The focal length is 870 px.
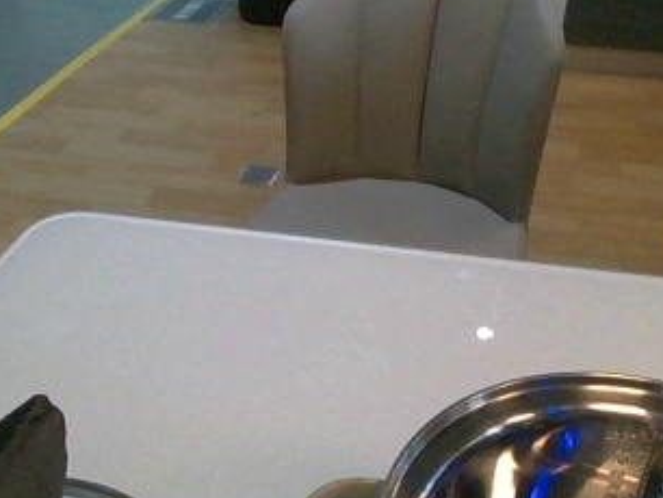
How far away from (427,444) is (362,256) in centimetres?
42.6

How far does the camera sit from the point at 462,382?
66.8cm

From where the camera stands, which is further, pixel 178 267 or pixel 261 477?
pixel 178 267

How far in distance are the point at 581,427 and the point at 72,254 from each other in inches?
21.30

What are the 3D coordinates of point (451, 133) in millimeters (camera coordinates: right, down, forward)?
(212, -204, 1524)

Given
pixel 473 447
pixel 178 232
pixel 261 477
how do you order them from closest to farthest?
1. pixel 473 447
2. pixel 261 477
3. pixel 178 232

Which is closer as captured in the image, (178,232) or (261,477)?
(261,477)

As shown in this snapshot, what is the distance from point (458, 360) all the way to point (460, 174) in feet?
2.989

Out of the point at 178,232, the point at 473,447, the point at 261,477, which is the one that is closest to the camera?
the point at 473,447

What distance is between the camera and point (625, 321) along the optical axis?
740 mm

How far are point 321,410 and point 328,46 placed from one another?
96.1cm

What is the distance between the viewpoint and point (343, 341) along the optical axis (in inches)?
27.91

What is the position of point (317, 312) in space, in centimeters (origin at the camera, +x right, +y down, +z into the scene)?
(-1.2, 5.5, 74.1)

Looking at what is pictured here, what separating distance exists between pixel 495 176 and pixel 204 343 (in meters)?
0.910

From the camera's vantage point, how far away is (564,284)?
78.7cm

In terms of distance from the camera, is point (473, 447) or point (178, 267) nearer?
point (473, 447)

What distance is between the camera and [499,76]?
1.420 metres

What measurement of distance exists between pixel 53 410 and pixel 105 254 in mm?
745

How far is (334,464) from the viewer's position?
1.921 ft

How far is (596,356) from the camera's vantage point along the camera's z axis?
698 millimetres

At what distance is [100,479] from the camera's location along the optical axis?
22.38 inches

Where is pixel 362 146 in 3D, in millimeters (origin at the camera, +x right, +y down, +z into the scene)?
(58, -188, 1582)

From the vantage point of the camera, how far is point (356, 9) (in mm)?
1454
